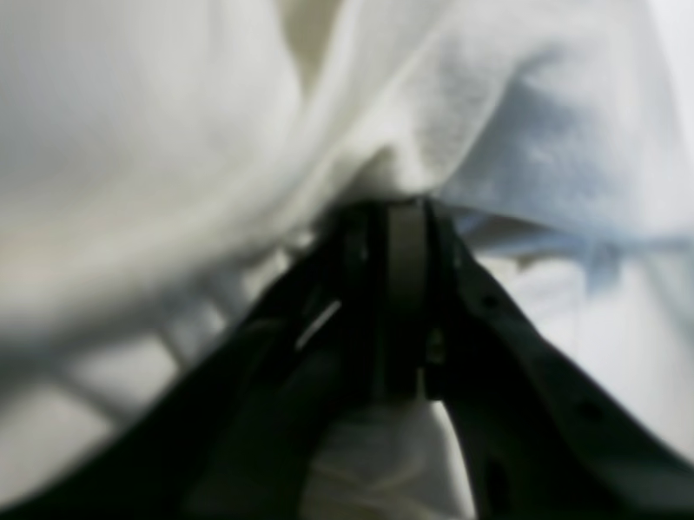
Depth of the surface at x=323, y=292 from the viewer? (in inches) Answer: 3.5in
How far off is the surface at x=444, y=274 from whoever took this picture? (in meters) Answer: 0.093m
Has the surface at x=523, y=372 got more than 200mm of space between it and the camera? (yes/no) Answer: no
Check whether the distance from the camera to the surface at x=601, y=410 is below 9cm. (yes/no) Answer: yes
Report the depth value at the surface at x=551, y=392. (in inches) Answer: 2.5in
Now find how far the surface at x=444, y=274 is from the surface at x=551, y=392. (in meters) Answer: 0.035m
